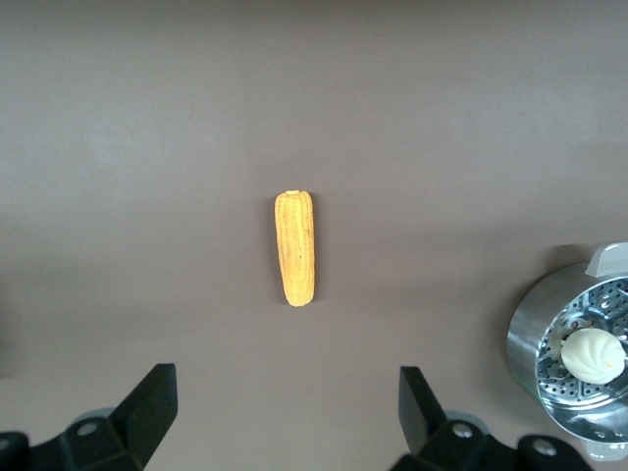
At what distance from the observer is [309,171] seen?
52.0 centimetres

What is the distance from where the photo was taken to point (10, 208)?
1.709 ft

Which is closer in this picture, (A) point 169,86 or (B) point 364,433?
(A) point 169,86

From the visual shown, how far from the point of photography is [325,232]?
0.535 metres

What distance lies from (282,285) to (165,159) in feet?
0.774

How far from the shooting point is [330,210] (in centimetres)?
52.9

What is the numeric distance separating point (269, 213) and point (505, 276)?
354mm

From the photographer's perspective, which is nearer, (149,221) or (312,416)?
(149,221)

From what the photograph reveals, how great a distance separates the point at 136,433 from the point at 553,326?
0.606 m

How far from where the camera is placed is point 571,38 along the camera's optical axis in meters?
0.497

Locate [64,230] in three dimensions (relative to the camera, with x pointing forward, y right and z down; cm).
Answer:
(52.8, -35.4, -1.0)

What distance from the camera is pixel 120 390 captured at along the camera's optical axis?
57.1cm

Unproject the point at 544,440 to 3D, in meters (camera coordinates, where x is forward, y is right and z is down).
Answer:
(0.098, 0.059, 0.053)

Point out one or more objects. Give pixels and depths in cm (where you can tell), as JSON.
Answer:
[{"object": "steel steamer pot", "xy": [550, 343]}, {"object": "white bun", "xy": [592, 356], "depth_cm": 52.4}]

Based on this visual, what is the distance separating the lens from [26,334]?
1.816ft

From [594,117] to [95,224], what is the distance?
70.4 centimetres

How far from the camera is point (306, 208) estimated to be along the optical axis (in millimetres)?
489

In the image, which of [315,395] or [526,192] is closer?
[526,192]
